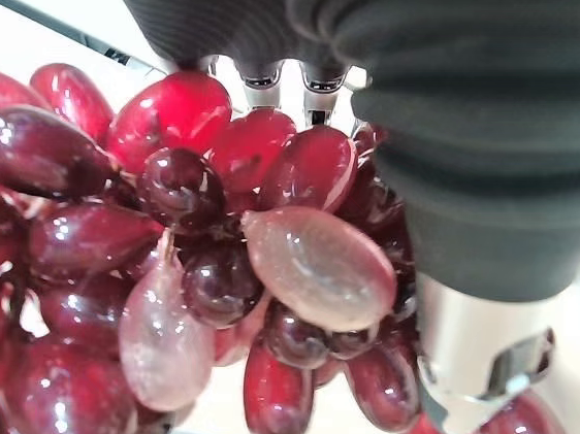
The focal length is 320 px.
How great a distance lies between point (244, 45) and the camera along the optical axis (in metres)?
0.084

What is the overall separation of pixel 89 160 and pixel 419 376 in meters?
0.104

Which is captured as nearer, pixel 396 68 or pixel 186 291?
pixel 396 68

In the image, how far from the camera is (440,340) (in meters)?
0.076

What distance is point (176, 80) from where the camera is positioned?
98 millimetres

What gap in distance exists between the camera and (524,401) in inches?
3.96

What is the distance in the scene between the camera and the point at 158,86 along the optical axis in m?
0.097

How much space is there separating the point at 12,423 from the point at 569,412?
193 millimetres

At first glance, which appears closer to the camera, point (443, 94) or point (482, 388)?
point (443, 94)

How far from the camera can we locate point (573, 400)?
5.16 inches

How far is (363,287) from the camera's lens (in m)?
0.072

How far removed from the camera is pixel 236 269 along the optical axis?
76mm

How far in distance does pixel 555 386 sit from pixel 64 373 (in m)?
0.180

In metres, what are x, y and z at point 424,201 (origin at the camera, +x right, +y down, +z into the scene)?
(0.026, -0.003, 0.062)

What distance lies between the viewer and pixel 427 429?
97mm

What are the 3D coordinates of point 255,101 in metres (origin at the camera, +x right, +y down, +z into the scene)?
(-0.015, -0.048, 0.138)

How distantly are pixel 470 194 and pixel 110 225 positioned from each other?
8.0 cm

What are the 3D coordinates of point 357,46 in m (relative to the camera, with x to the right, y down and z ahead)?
(0.012, -0.030, 0.058)

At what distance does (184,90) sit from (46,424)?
0.091 m
